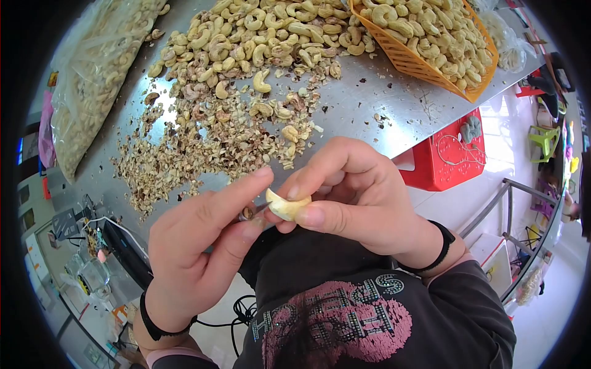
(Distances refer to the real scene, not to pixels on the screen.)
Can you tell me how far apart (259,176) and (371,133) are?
6.04 inches

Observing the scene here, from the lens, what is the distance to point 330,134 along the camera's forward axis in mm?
198

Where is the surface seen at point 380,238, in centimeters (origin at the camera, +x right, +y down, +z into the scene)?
(4.5, 2.7, 11.0)

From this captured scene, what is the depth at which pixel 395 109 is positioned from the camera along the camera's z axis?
0.625ft

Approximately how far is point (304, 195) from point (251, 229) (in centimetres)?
3.6

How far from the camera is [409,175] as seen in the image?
53.4cm

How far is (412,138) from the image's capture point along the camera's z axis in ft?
0.658

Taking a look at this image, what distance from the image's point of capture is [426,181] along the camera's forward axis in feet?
1.545

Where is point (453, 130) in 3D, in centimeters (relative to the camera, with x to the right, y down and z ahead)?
(41.1, -18.2, 39.1)

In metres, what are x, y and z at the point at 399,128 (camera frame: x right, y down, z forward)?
(0.110, -0.079, 0.197)

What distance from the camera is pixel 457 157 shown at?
16.48 inches

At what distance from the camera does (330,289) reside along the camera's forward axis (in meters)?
0.217

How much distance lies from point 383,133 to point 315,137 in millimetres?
80

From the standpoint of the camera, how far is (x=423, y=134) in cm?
19.9

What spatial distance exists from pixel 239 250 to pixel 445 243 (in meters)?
0.226

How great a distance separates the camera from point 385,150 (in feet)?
0.670
